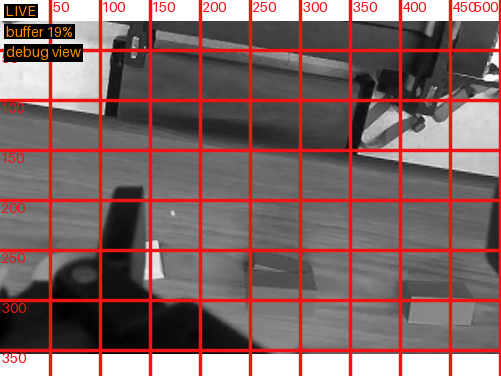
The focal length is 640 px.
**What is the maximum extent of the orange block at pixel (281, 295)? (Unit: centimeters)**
Probably 6.5 centimetres.

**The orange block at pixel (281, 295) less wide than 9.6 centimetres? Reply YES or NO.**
YES

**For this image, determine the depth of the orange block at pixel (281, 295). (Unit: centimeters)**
Its depth is about 58.5 centimetres.

